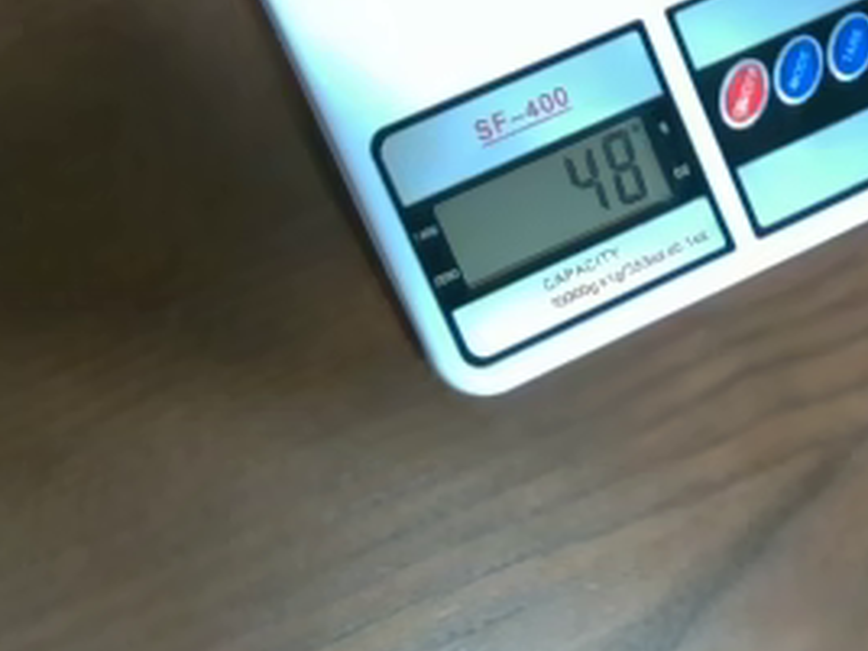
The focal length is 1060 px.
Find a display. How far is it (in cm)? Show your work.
Pixel: (591, 182)
Endpoints: (452, 247), (655, 154)
Span in pixels = √((655 − 452)² + (247 − 154)²) = 223 px
Real span ≈ 5.0 cm
Distance from the camera = focal length × real span ÷ span in pixels = 1060 × 5.0 ÷ 223 = 23.8 cm
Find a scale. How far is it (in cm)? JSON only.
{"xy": [636, 37], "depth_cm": 23.2}
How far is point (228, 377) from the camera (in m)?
0.24
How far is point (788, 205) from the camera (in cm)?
24.0
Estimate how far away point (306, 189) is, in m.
0.24
